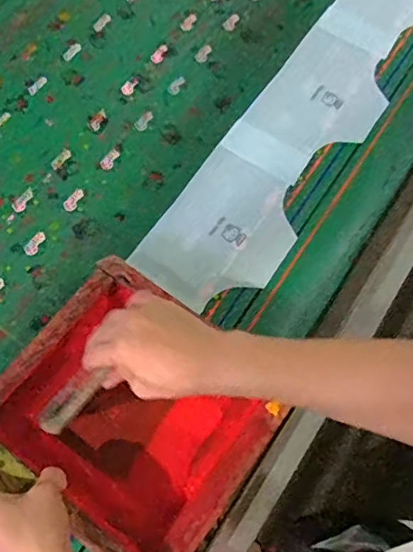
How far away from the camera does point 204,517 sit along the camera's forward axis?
50.6cm

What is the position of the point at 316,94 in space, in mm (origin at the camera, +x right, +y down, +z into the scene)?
(149, -248, 785)

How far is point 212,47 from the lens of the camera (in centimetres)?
80.1

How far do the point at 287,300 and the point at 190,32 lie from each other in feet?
1.399

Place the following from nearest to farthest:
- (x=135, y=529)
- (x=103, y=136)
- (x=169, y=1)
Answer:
1. (x=135, y=529)
2. (x=103, y=136)
3. (x=169, y=1)

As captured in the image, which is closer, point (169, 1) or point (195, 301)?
point (195, 301)

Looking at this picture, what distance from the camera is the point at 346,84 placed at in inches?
31.32

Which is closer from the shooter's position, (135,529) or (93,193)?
(135,529)

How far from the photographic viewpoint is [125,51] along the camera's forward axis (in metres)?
0.787

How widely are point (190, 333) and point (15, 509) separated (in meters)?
0.208

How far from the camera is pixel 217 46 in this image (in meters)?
0.805

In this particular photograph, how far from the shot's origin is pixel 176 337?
0.463 m

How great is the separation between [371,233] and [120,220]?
31.7 centimetres

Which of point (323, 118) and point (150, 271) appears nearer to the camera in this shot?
point (150, 271)

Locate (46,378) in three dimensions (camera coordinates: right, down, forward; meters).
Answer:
(-0.167, 0.106, 0.542)

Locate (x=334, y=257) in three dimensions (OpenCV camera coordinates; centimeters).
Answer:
(15.4, -2.0, 67.7)

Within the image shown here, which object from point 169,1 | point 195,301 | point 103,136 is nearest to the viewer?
point 195,301

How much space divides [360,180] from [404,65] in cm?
21.5

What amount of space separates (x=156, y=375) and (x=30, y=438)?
178mm

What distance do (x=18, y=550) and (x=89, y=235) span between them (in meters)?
0.371

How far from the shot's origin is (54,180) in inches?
26.96

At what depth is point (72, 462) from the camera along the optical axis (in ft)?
1.765

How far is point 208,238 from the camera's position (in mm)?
675
